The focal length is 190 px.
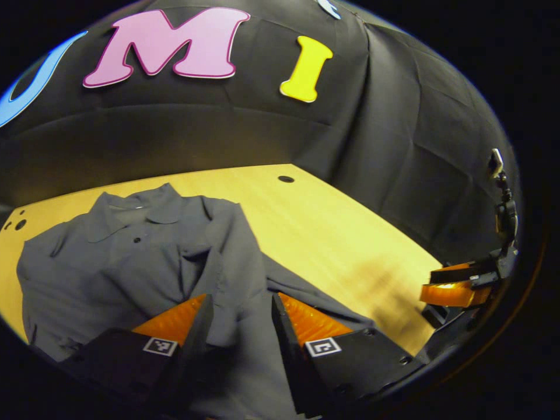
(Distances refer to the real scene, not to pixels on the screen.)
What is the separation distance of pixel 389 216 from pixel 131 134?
37.43 inches

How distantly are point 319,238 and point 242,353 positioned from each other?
0.289m

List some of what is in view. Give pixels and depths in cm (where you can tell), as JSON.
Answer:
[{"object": "counter", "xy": [336, 233], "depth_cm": 40.4}, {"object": "grey garment", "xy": [132, 274]}]

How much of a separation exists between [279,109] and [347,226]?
1.397ft

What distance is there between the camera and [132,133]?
31.1 centimetres

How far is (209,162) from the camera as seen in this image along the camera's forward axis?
51.0 centimetres

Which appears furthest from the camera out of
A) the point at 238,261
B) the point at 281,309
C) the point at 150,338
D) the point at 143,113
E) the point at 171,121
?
the point at 171,121

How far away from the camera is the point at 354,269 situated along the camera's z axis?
31.9 cm

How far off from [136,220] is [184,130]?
288 millimetres

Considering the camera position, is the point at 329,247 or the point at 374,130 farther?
the point at 374,130

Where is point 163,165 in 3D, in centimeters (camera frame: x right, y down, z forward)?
(-32.1, -14.6, 43.8)

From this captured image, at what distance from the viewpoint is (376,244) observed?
40.6 centimetres

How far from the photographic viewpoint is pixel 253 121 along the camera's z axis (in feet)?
1.591

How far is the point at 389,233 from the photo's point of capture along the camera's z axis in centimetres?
46.8

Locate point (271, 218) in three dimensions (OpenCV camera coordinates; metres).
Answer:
(-0.017, 0.020, 0.390)

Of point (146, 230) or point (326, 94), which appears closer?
point (146, 230)

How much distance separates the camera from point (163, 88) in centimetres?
27.7

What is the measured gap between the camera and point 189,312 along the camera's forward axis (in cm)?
9.2
